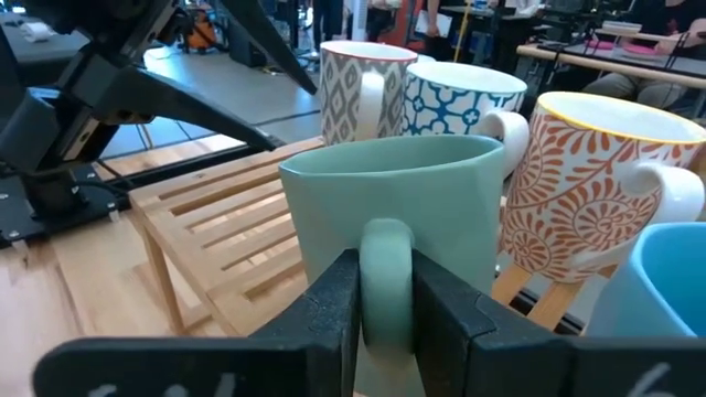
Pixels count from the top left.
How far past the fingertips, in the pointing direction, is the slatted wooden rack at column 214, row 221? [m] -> It's 0.152 m.
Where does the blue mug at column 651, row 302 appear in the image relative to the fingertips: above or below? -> The blue mug at column 651, row 302 appears below the fingertips in the image.
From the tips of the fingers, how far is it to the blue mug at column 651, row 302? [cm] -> I estimate 7.1 cm.
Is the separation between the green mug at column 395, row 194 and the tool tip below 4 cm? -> Yep
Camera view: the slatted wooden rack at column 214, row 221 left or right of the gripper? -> My answer: left.
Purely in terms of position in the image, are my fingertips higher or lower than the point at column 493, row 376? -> In the image, the fingertips appear higher than the point at column 493, row 376.
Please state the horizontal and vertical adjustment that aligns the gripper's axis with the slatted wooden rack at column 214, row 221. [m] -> It's 0.114 m left and 0.054 m down in the gripper's frame.
